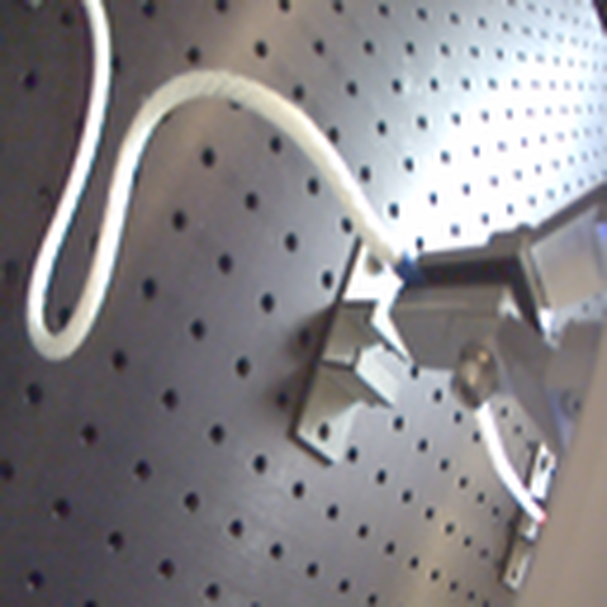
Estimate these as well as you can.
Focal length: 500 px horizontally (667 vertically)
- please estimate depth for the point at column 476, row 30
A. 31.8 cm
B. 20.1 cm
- A
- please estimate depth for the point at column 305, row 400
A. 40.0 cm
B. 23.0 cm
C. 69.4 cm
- B
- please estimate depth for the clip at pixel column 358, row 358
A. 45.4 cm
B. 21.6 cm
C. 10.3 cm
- B
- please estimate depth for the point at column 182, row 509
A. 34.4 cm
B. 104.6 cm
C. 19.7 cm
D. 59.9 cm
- C
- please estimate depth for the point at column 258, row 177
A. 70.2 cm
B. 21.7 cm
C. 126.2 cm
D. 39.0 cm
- B
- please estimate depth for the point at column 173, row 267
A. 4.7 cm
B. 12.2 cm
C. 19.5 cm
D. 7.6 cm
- C
